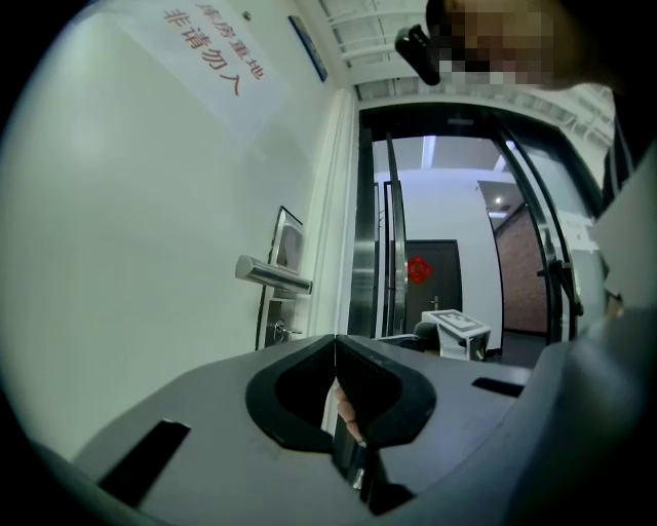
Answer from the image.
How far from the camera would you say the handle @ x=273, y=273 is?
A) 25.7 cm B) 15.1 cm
B)
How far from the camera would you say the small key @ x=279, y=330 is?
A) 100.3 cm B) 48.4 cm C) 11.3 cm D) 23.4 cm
D)
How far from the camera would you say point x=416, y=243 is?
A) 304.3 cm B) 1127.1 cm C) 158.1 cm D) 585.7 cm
A)
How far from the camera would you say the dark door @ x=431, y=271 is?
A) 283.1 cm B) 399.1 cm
A)
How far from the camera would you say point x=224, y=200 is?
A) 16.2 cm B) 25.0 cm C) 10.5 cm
A)
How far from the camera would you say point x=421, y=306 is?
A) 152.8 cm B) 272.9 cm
B)
